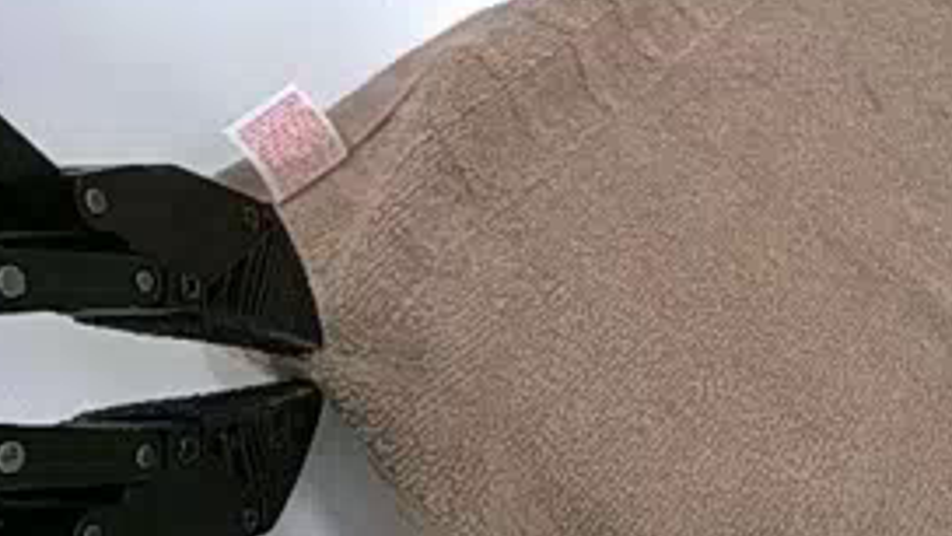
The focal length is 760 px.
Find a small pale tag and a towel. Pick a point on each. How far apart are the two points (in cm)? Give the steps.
Small pale tag: pixel (285, 134), depth ≈ 24.0 cm
Towel: pixel (817, 366), depth ≈ 24.0 cm
Difference across the image ≈ 18.4 cm
Depth difference = 24.0 - 24.0 = 0.0 cm
Straight-line distance = sqrt(difference across the image^2 + depth difference^2) = sqrt(18.4^2 + 0.0^2) = 18.4 cm
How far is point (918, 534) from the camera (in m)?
0.223
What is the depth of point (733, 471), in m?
0.224
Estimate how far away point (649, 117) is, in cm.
27.4
